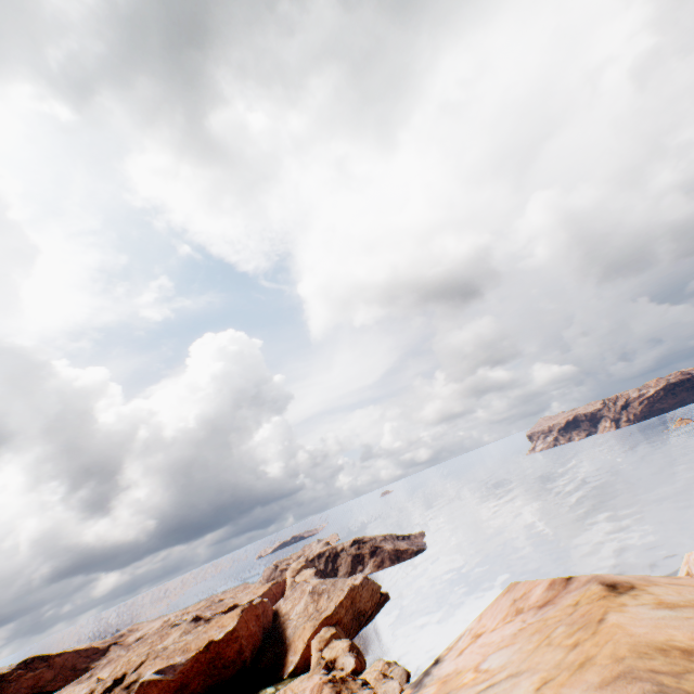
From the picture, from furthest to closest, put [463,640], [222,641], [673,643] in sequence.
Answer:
1. [222,641]
2. [463,640]
3. [673,643]

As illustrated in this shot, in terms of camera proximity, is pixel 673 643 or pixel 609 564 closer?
pixel 673 643

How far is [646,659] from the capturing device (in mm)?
2512

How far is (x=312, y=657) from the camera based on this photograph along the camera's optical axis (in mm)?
54188

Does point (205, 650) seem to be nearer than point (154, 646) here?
Yes

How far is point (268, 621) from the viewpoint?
77250mm

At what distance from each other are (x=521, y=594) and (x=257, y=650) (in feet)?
276

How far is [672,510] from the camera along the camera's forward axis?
209ft

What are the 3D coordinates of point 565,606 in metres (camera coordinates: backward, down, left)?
(-4.55, 3.41, -2.87)

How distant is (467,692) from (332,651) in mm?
67039

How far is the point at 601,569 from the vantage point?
53.8 meters

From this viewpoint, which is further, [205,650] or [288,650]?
[288,650]

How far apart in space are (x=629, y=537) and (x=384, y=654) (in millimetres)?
46229

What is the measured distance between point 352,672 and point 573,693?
65.5 m

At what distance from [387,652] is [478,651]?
66727 mm

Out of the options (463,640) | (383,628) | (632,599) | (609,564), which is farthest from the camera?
(383,628)

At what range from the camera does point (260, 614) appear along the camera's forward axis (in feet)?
238

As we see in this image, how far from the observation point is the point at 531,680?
10.6 ft

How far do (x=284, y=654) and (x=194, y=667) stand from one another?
15.7 metres

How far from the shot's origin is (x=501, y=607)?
6672 mm

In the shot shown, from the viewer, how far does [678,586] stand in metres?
4.27

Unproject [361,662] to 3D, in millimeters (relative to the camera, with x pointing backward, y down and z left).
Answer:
(-52469, 47632, -2214)

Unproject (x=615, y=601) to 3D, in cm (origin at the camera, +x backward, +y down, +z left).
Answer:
(-382, 280, -295)
